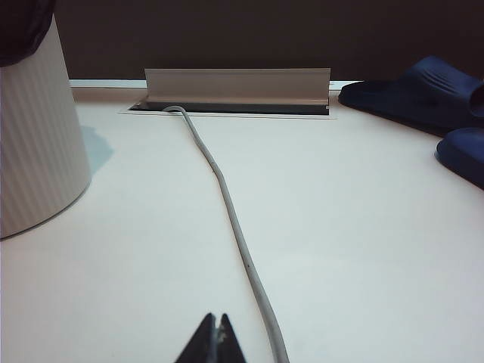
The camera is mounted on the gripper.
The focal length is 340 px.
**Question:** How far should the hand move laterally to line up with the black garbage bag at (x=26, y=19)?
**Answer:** left: 0.179m

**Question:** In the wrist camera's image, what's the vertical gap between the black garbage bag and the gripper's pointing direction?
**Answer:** up: 0.047m

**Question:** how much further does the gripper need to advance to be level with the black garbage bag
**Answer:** 0.247m

